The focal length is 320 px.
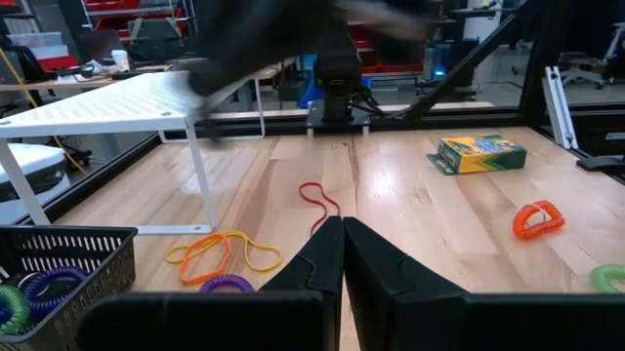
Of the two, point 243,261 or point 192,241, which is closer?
point 243,261

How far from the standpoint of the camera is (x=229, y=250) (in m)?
0.328

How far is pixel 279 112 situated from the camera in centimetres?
74.7

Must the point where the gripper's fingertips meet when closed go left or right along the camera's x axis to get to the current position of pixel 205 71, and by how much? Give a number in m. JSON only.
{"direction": "left", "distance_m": 0.064}

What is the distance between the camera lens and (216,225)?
14.56 inches

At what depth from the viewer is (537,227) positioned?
0.319 metres

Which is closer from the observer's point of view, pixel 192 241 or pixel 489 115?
pixel 192 241

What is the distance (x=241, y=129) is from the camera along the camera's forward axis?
0.646m

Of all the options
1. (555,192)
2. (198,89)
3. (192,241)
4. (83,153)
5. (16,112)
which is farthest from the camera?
(83,153)

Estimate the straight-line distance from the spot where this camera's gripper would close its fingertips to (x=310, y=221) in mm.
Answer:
261

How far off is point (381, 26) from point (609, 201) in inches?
14.84

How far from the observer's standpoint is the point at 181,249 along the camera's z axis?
339 millimetres

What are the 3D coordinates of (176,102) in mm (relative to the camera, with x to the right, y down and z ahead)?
(-154, -84, 349)

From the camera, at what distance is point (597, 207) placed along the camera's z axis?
0.355 m

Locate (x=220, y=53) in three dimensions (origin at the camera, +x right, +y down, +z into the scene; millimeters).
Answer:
(-46, -61, 154)

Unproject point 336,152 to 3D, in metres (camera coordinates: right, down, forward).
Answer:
(0.037, -0.044, 0.543)

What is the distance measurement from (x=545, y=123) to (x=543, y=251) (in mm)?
386

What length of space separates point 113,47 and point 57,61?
15.47 inches

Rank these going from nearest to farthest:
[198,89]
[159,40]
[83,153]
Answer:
[198,89]
[83,153]
[159,40]

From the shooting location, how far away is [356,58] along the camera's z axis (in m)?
0.553

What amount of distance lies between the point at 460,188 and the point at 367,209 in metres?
0.131

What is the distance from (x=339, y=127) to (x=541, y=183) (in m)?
0.336

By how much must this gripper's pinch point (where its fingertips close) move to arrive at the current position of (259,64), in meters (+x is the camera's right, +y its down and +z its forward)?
(-0.038, -0.077, 0.051)

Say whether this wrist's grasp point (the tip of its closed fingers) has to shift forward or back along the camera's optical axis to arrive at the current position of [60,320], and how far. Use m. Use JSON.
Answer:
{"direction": "forward", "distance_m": 0.098}

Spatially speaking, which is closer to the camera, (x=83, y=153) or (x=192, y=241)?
(x=192, y=241)

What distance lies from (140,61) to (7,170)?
8.622 feet

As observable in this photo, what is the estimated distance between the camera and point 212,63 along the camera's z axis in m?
0.154
